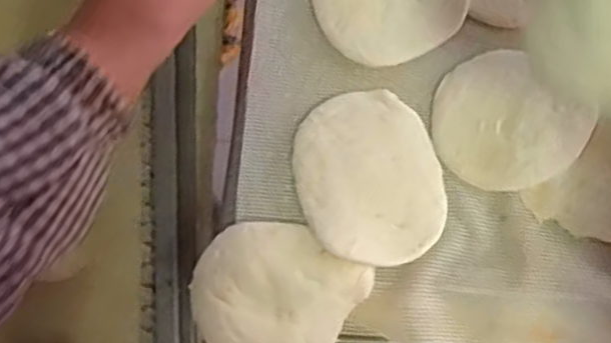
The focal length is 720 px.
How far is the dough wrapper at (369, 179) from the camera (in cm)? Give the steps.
Endpoints: (375, 89), (375, 269)
Actual span ~ 9.9 cm
Apparent span = 269 - 89 = 180 px
Distance from the camera = focal length * actual span / apparent span = 720 * 9.9 / 180 = 39.6 cm
